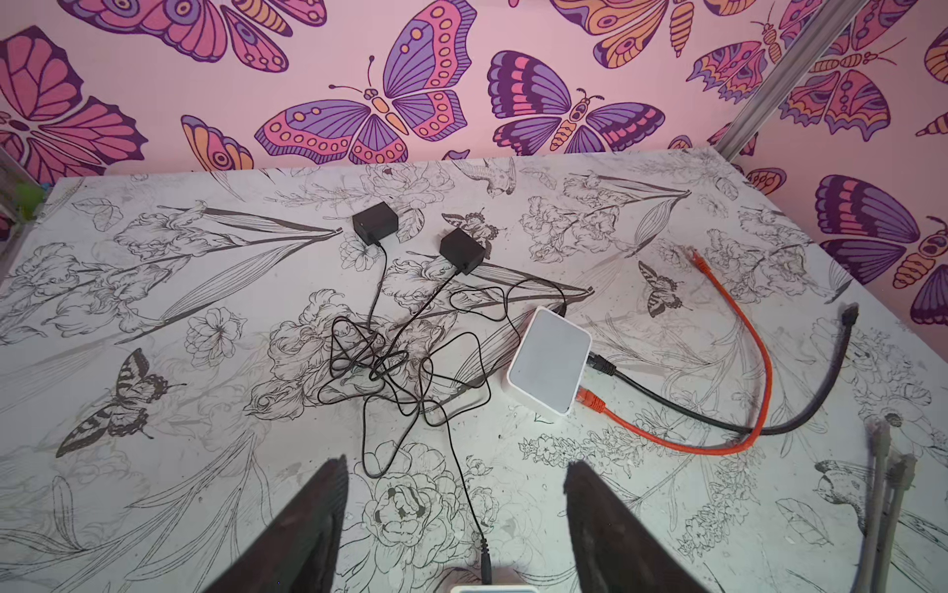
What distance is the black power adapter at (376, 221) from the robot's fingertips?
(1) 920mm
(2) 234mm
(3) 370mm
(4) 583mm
(3) 370mm
